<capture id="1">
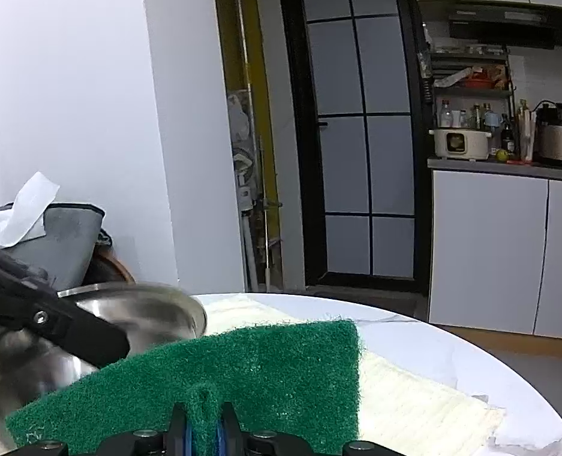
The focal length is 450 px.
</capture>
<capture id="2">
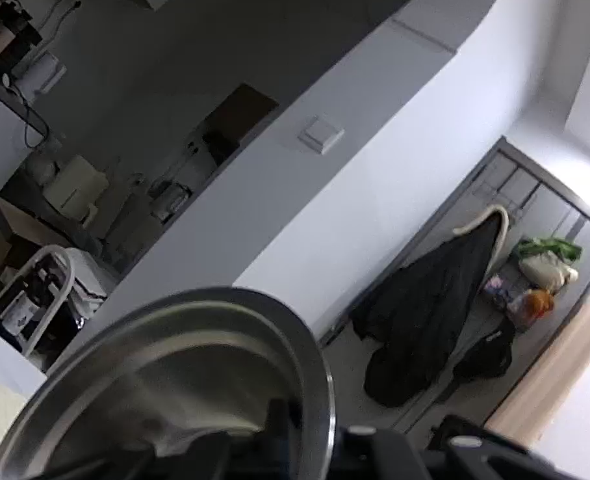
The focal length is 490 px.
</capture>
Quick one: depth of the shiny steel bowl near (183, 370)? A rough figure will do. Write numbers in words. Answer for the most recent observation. eighteen centimetres
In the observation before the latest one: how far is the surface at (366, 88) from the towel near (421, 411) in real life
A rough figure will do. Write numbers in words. two hundred twenty-two centimetres
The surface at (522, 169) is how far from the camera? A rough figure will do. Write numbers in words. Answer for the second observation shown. two hundred fifty centimetres
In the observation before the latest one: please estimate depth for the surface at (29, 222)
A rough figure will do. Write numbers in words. sixty-nine centimetres
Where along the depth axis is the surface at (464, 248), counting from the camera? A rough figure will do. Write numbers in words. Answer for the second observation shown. two hundred twenty-two centimetres
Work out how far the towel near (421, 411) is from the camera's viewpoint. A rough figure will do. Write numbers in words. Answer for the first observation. twenty-eight centimetres
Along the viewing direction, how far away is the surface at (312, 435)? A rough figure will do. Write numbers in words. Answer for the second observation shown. ten centimetres
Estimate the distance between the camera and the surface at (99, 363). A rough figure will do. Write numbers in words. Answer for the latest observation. eighteen centimetres
